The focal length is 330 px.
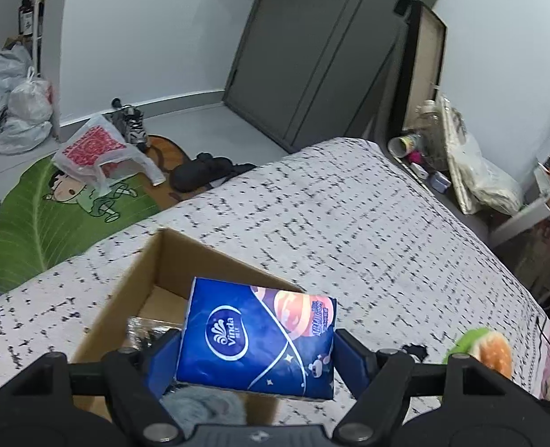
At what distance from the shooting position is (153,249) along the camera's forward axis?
304 millimetres

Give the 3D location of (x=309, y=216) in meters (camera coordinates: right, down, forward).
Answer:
(0.056, -0.012, 0.543)

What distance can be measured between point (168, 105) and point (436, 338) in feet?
4.81

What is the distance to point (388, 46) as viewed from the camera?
1.12m

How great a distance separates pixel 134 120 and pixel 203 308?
124.6 centimetres

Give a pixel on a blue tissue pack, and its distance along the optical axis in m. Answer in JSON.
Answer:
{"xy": [257, 338], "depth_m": 0.134}

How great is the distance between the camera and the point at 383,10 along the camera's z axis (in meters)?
1.06

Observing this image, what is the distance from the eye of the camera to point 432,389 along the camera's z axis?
0.273ft

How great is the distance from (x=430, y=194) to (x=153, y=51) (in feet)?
3.86

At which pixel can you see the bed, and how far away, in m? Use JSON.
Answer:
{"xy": [351, 225], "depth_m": 0.554}

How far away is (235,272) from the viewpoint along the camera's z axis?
1.044 ft

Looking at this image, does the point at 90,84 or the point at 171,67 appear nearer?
the point at 90,84

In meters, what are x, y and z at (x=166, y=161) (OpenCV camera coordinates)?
(-0.417, -0.247, 1.237)

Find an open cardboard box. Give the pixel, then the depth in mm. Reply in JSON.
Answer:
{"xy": [136, 279], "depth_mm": 282}

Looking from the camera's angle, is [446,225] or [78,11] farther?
[78,11]

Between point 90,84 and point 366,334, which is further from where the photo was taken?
point 90,84

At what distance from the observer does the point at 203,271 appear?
0.33 metres

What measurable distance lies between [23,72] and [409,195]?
4.534ft

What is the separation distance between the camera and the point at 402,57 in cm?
80.4

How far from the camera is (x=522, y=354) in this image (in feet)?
1.58
